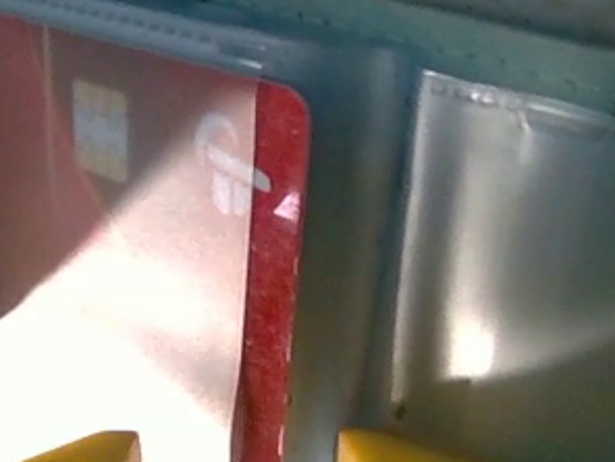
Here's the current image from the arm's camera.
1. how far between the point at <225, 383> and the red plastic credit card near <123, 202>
2.4 cm
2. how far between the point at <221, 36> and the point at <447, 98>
2.3 cm
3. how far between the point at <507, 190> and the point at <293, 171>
2.0 cm
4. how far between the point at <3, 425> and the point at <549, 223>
9.9 cm
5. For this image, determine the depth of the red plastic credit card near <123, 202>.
9.3 cm
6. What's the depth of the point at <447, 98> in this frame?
7.4 cm
